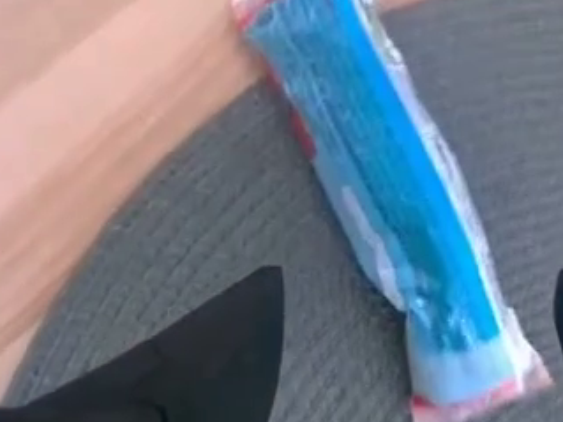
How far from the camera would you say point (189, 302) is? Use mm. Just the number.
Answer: 153
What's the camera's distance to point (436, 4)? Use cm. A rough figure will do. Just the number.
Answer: 16
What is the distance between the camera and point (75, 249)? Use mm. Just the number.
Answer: 152
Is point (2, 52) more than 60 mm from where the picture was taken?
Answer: yep
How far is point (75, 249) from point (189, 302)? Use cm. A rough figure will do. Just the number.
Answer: 3
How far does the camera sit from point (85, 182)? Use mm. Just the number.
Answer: 153
